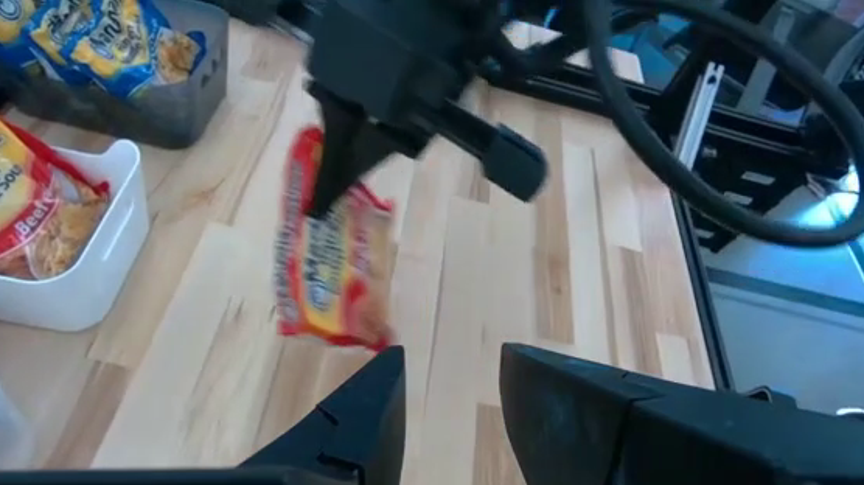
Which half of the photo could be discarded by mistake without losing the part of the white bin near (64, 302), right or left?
right
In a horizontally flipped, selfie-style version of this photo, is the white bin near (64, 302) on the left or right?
right
